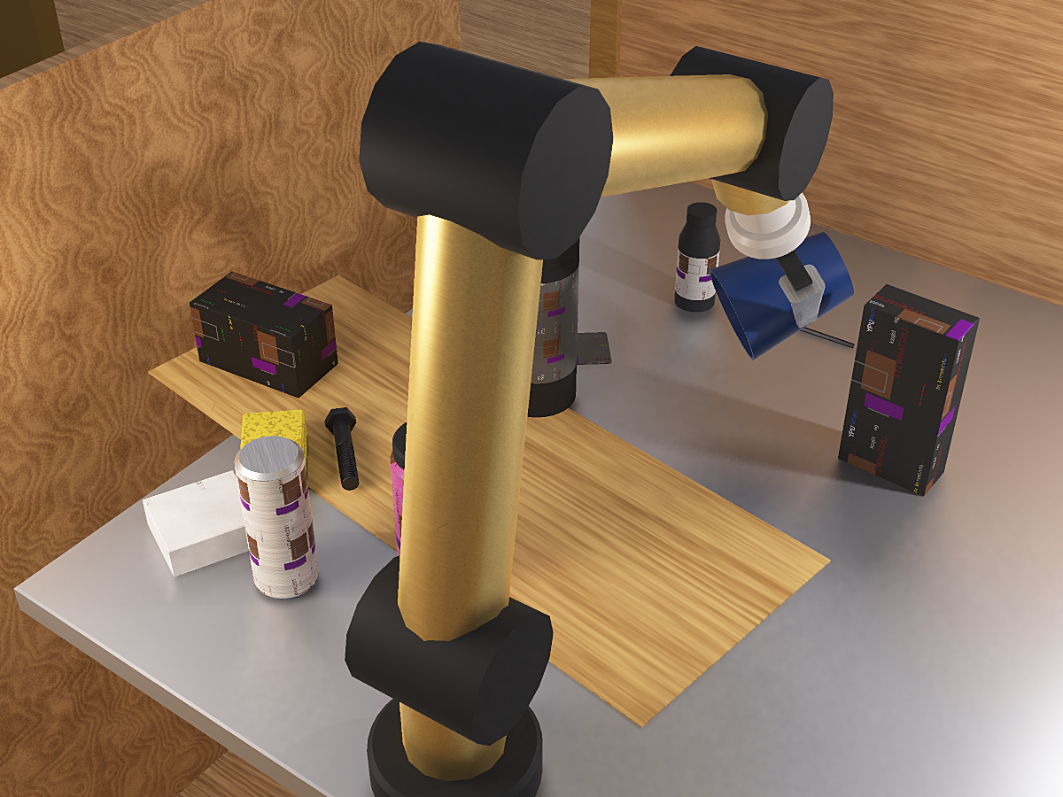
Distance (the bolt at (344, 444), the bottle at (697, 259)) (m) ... 0.42
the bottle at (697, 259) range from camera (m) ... 1.44
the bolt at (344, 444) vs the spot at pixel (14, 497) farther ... spot at pixel (14, 497)
